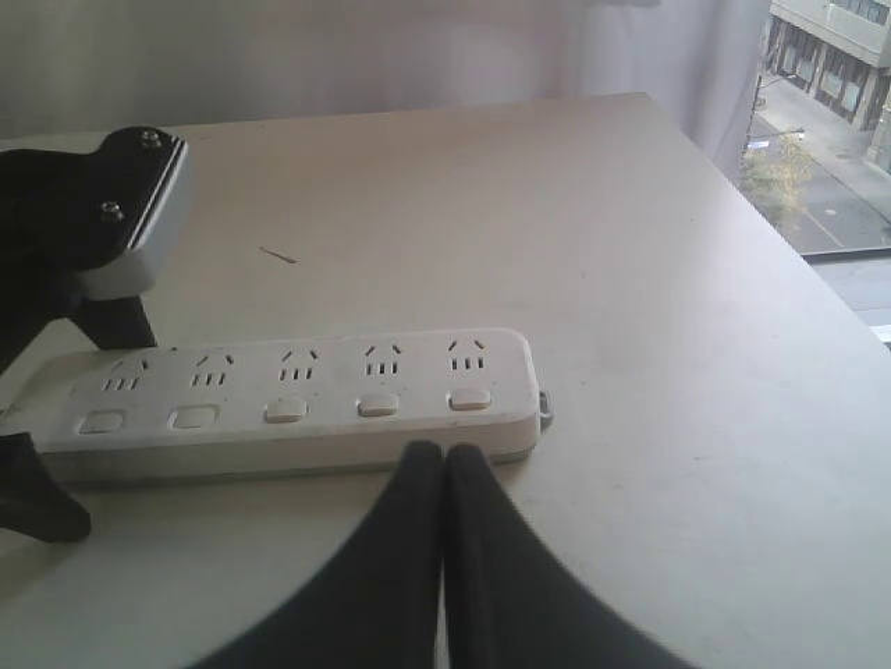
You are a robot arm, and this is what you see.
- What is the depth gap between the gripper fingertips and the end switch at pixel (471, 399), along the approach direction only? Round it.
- 0.16m in the pointing direction.
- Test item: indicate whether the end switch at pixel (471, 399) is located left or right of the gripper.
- Right!
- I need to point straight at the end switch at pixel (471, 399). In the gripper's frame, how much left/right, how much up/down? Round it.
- It's 0.01m right and 0.07m down in the gripper's frame.
